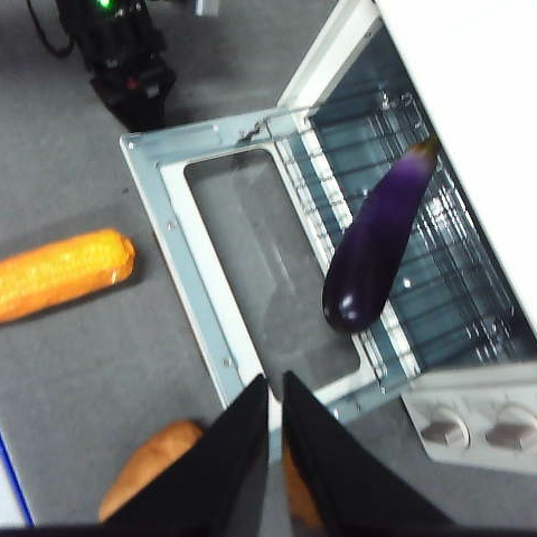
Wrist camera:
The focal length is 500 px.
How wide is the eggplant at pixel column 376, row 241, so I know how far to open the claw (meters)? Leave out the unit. 0.046
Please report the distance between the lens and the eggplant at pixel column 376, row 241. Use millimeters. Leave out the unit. 381
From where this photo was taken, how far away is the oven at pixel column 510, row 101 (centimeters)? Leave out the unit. 34.1
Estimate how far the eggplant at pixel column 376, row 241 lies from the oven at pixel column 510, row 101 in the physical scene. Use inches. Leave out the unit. 5.1
